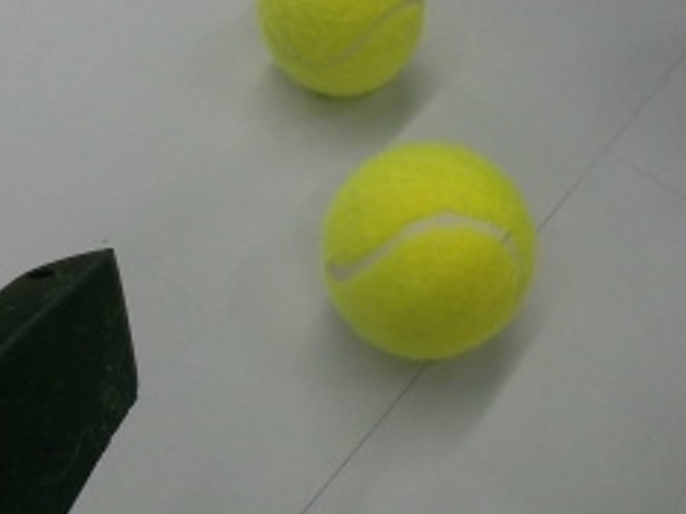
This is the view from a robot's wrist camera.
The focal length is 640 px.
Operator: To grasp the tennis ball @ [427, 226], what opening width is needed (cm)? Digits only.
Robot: 6.2
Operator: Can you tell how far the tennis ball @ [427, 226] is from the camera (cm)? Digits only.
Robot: 17.0
